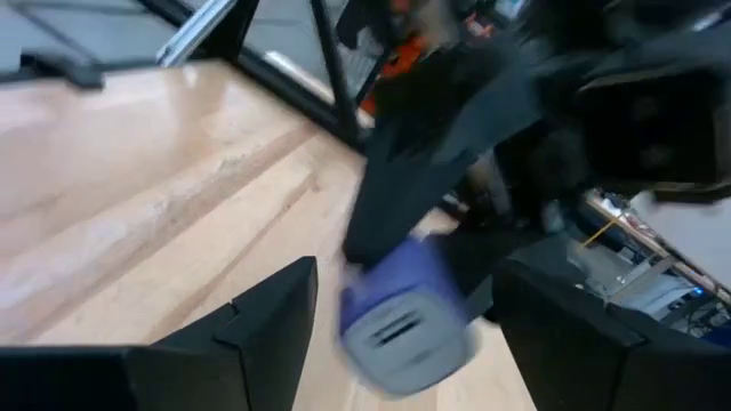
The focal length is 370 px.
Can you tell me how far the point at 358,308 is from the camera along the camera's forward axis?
9.2 cm

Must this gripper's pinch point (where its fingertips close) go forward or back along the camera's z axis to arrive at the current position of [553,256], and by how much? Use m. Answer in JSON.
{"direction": "forward", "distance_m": 0.035}

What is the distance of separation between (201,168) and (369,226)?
292mm

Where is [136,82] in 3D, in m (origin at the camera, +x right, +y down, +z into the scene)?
(-0.249, -0.134, 0.394)

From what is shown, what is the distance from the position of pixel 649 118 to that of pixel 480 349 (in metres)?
0.303

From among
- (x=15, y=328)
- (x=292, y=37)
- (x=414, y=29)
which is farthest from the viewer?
(x=292, y=37)

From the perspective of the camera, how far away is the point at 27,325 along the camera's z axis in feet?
0.609

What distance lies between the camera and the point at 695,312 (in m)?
2.457

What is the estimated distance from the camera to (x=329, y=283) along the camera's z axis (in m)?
0.325

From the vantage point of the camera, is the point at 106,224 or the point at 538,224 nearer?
the point at 538,224

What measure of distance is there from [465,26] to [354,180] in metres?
0.370

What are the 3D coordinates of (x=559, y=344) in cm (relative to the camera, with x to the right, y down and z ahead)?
(3.8, 2.7, 7.4)

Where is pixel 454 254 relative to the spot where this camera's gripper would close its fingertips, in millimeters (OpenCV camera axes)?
(24, 0, 38)

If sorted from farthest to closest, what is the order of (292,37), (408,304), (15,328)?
(292,37) > (15,328) > (408,304)

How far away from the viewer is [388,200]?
10.9cm

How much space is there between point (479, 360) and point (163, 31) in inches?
22.99

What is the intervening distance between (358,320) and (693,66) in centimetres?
12.3

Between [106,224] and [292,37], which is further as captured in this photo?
[292,37]

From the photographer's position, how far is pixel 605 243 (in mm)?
2703

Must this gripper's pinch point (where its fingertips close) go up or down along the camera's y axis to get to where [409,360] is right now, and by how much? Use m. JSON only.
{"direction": "down", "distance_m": 0.021}

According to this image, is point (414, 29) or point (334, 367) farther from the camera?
point (334, 367)

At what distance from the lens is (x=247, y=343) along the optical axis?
60 mm

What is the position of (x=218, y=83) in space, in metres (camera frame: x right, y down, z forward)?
(-0.201, -0.167, 0.497)

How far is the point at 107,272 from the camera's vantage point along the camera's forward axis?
8.96 inches

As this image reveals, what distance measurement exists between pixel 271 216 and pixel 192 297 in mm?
120

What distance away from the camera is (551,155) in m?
0.145

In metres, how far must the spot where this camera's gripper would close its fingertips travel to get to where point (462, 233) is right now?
0.062
